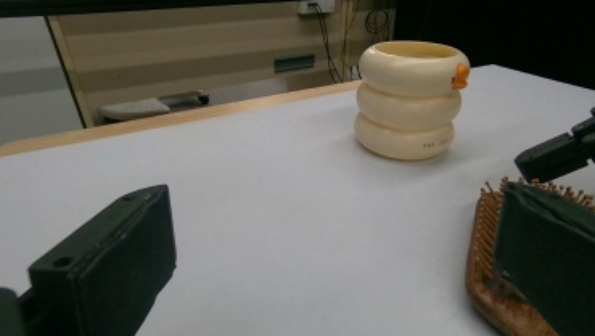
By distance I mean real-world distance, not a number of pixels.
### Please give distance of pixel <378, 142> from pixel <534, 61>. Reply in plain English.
Roughly 906 millimeters.

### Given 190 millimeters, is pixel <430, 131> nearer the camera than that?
No

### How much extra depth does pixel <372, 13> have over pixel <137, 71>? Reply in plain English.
By about 353 millimeters.

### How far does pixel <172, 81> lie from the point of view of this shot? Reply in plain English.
That's 1406 millimeters.

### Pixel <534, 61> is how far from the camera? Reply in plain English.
About 980 millimeters.

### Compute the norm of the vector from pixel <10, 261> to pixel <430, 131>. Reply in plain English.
They're about 346 millimeters apart.

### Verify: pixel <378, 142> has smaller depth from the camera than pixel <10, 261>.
No

